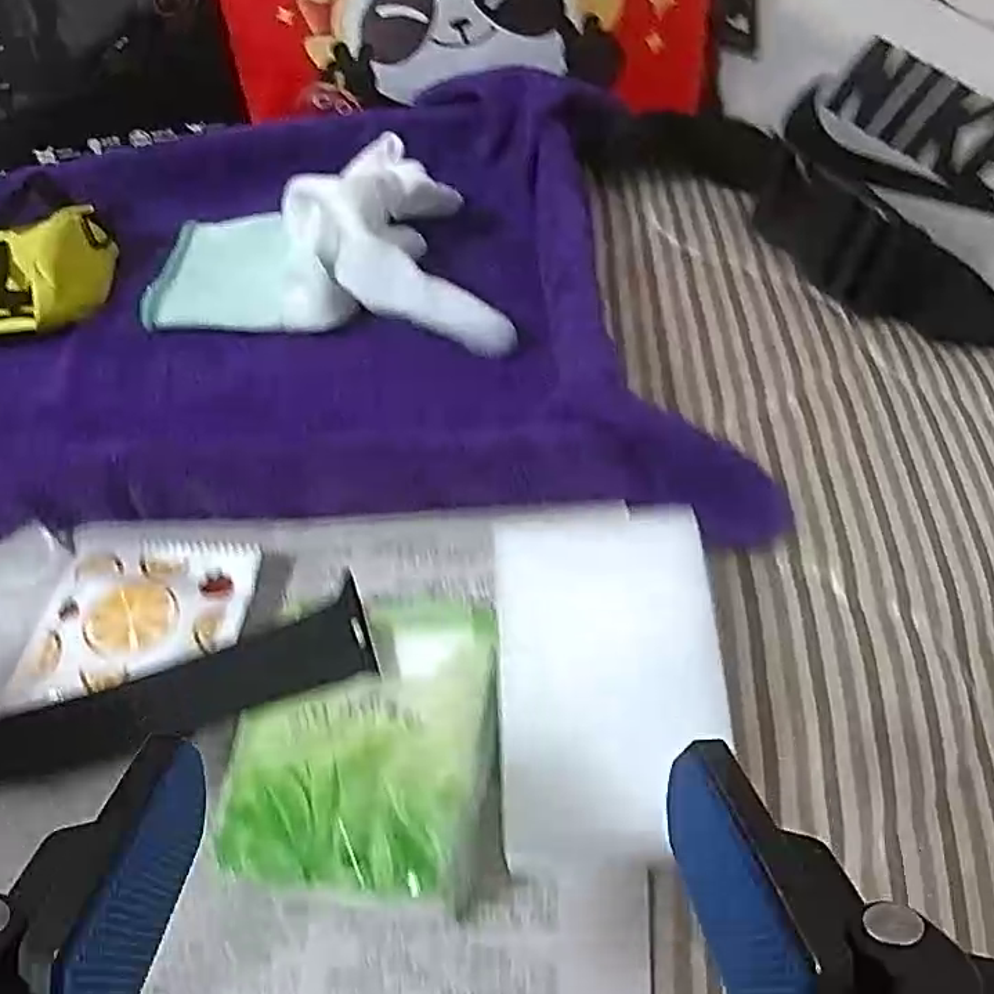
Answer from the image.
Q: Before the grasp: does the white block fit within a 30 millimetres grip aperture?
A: Nope
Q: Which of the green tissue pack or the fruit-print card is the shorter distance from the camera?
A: The green tissue pack
